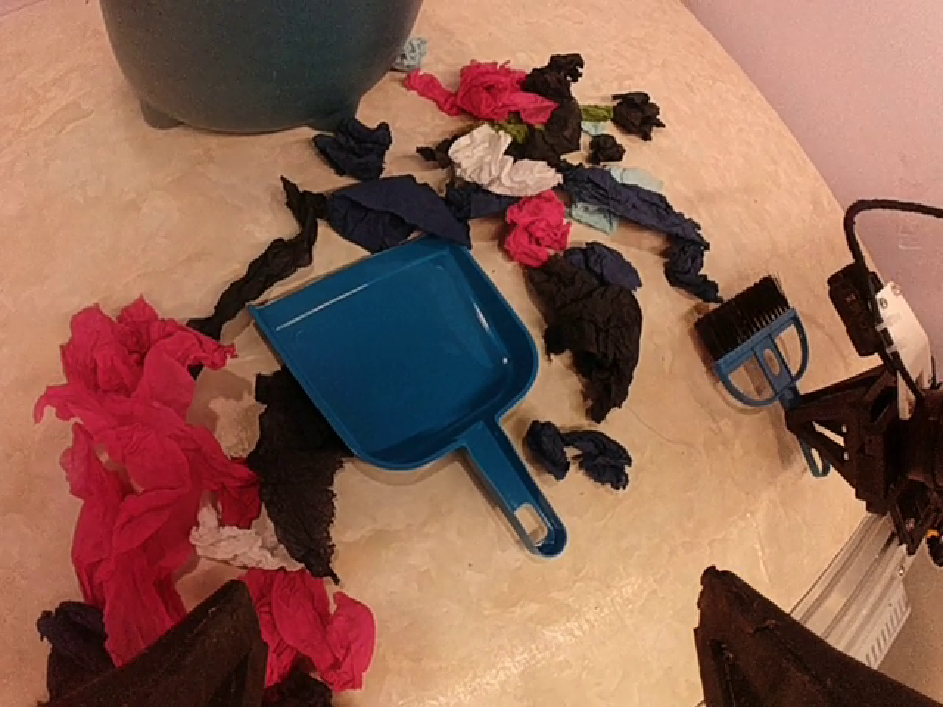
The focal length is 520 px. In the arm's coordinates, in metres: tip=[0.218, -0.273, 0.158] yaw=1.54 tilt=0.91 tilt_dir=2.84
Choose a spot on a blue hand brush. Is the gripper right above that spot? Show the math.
Blue hand brush: at (741, 330)
Spot straight below the gripper: (373, 585)
Gap right in the picture: about 0.243 m
Gap up in the picture: about 0.155 m
Picture right, in the arm's axes = (cos(yaw), sin(yaw)) = (cos(1.54), sin(1.54)) = (0.031, 1.000)
Picture up, in the arm's axes = (-sin(yaw), cos(yaw)) = (-1.000, 0.031)
Move = gap right * picture right + gap up * picture up = 0.243 * (0.031, 1.000) + 0.155 * (-1.000, 0.031) = (-0.147, 0.248) m
Target = tip + move = (0.218, -0.273) + (-0.147, 0.248) = (0.071, -0.025) m
Length of the move = sqrt((-0.147)^2 + 0.248^2) = 0.288 m
Lined up (within 0.02 m)? 0.288 >= 0.02, so no
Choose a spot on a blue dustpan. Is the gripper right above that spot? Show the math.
Blue dustpan: at (404, 345)
Spot straight below the gripper: (373, 585)
Gap right in the picture: about 0.011 m
Gap up in the picture: about 0.123 m
Picture right, in the arm's axes = (cos(yaw), sin(yaw)) = (cos(1.54), sin(1.54)) = (0.031, 1.000)
Picture up, in the arm's axes = (-sin(yaw), cos(yaw)) = (-1.000, 0.031)
Move = gap right * picture right + gap up * picture up = 0.011 * (0.031, 1.000) + 0.123 * (-1.000, 0.031) = (-0.123, 0.015) m
Target = tip + move = (0.218, -0.273) + (-0.123, 0.015) = (0.095, -0.258) m
Length of the move = sqrt((-0.123)^2 + 0.015^2) = 0.124 m
Lined up (within 0.02 m)? 0.124 >= 0.02, so no
